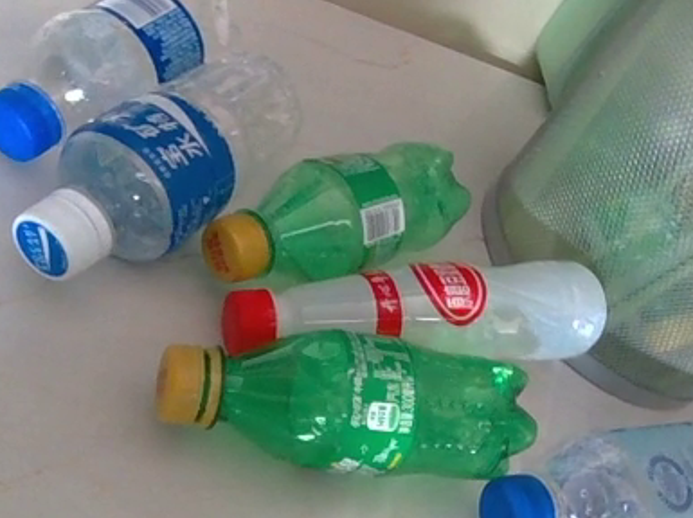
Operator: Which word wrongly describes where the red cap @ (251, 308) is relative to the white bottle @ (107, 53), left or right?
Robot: left
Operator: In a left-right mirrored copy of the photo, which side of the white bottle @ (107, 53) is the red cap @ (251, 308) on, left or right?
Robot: left
